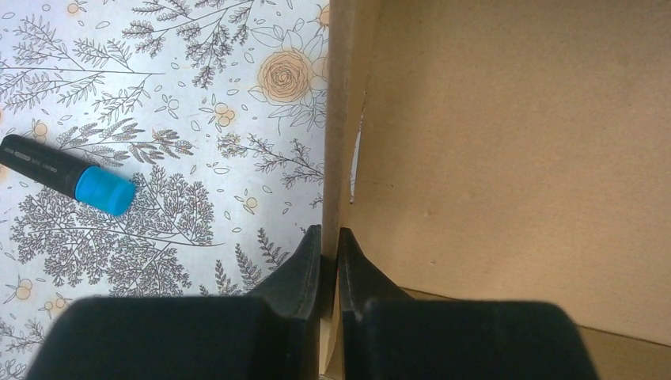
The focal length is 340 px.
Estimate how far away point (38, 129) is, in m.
0.256
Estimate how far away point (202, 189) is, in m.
0.240
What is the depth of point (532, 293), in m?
0.201
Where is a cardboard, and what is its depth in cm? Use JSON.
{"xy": [511, 207], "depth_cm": 18.5}
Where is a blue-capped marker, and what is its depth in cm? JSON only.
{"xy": [68, 174], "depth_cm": 23.3}
